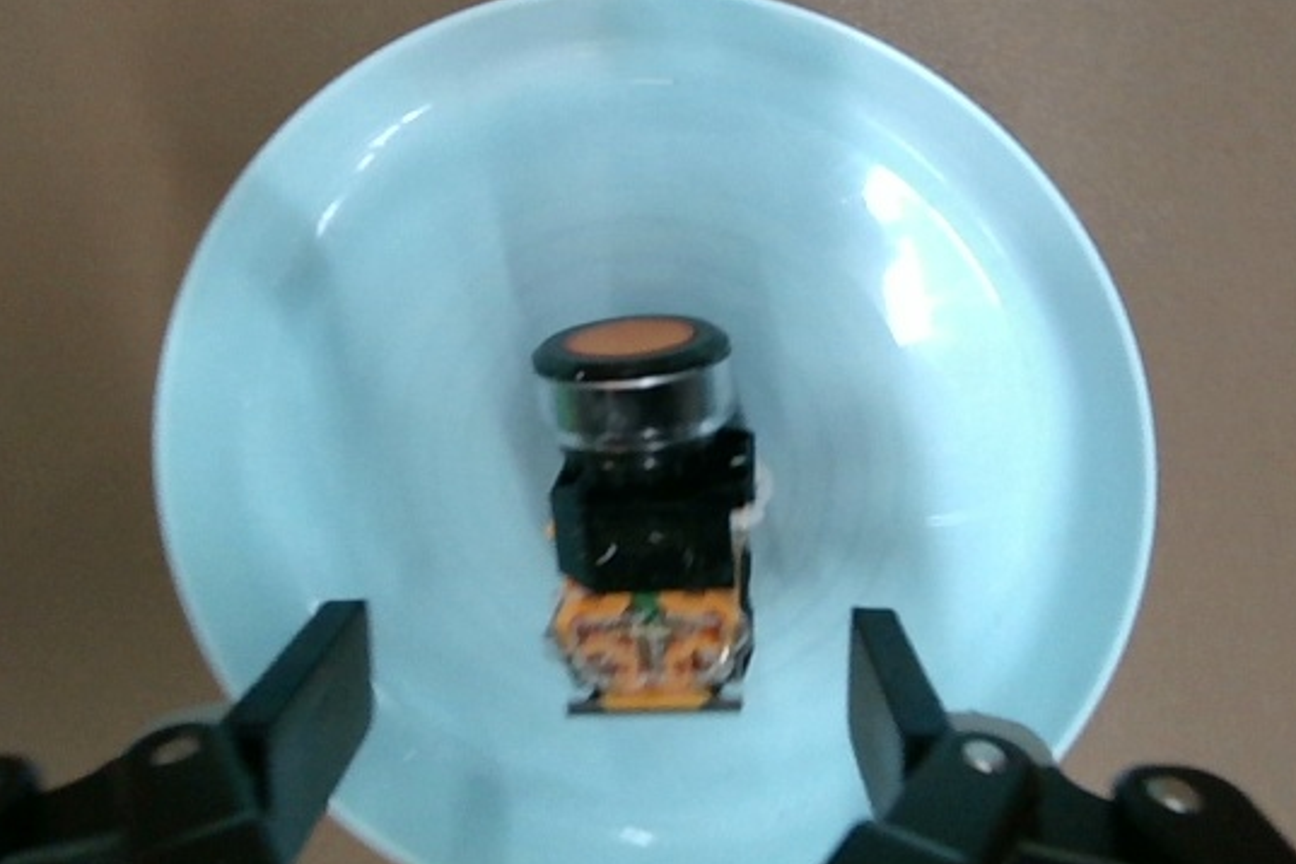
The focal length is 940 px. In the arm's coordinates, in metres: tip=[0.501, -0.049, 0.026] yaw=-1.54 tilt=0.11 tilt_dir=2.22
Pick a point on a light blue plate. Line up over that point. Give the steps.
Light blue plate: pixel (558, 158)
Going straight down, the gripper lands at: (619, 636)
Error right in the picture ~ -0.013 m
Error up in the picture ~ 0.082 m
Picture right, in the arm's axes = (cos(yaw), sin(yaw)) = (cos(-1.54), sin(-1.54)) = (0.031, -1.000)
Picture up, in the arm's axes = (-sin(yaw), cos(yaw)) = (1.000, 0.031)
Move = error right * picture right + error up * picture up = -0.013 * (0.031, -1.000) + 0.082 * (1.000, 0.031) = (0.082, 0.016) m
New position = tip + move = (0.501, -0.049) + (0.082, 0.016) = (0.583, -0.033) m
Length of the move = sqrt(0.082**2 + 0.016**2) = 0.084 m
Lined up before the move (within 0.02 m)? 0.084 >= 0.02, so no
